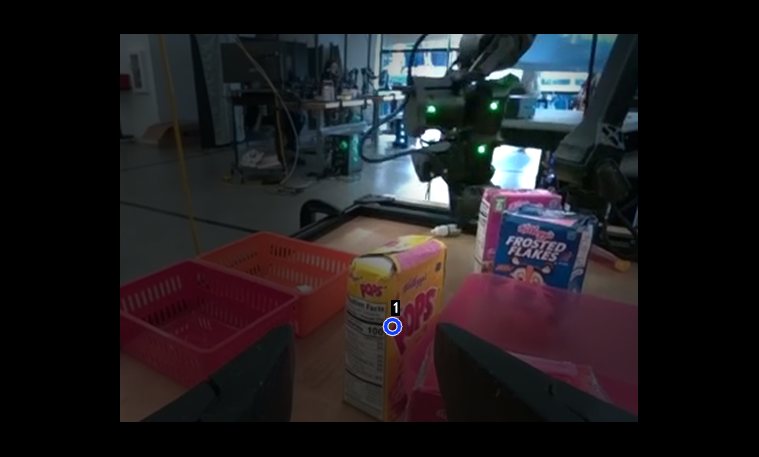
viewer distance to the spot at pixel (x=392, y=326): 28.9 centimetres
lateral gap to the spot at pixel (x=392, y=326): 3.6 centimetres right
